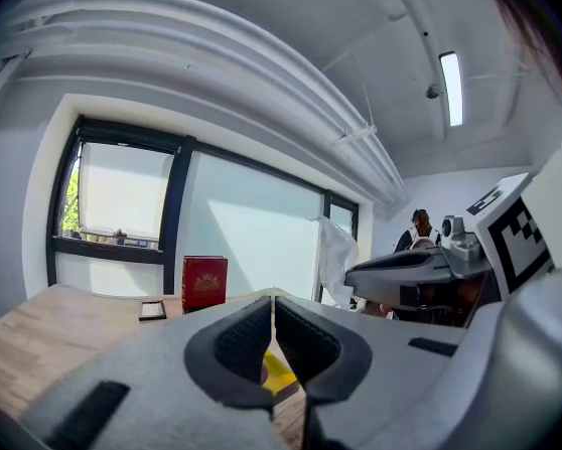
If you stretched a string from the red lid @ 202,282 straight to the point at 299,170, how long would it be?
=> 1.28m.
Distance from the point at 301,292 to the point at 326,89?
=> 1.95m.
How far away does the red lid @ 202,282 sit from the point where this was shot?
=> 0.52m.
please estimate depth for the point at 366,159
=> 1.48m.
